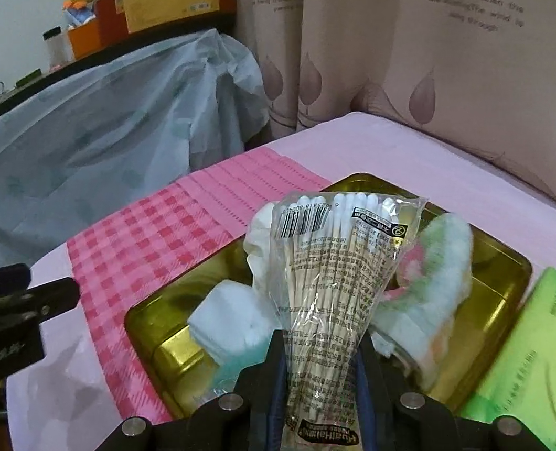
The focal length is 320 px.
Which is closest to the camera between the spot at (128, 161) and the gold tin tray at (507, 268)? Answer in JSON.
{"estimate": "gold tin tray at (507, 268)"}
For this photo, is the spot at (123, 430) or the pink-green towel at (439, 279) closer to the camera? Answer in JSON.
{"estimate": "spot at (123, 430)"}
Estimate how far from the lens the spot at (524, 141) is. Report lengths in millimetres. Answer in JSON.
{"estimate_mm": 306}
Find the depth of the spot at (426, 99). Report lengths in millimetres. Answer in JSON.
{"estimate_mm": 412}
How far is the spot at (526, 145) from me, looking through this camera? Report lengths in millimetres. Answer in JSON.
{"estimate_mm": 306}
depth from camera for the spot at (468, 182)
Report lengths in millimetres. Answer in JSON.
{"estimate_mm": 346}
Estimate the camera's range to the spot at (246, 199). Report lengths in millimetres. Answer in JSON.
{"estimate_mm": 358}
